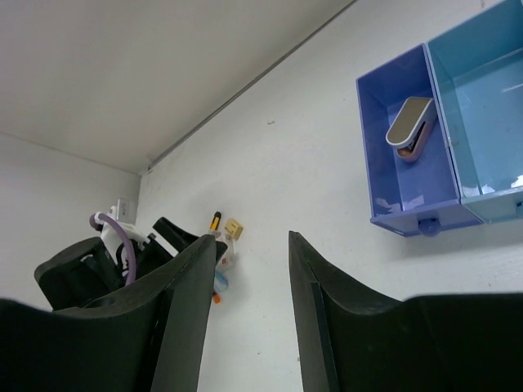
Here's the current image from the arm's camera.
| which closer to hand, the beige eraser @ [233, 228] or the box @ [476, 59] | box |
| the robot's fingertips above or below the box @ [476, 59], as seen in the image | below |
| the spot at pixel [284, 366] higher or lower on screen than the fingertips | lower |
